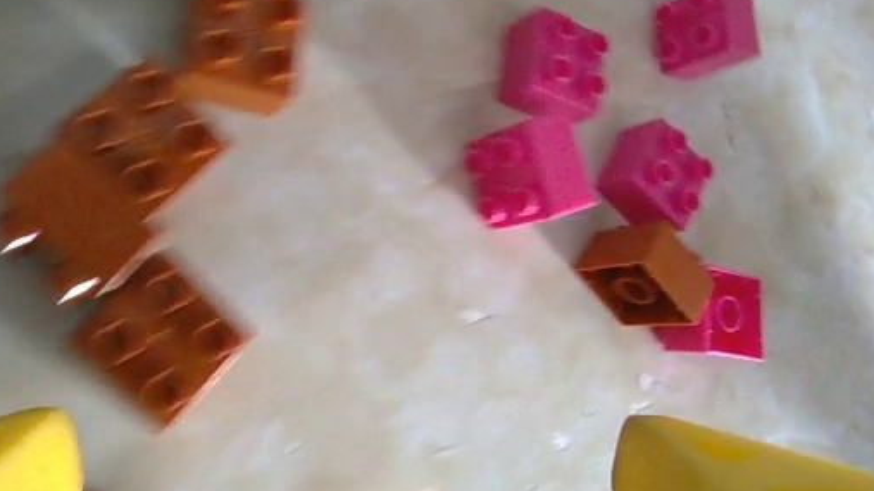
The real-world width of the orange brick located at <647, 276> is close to 0.04 m.
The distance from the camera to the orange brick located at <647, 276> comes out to 0.23 m.
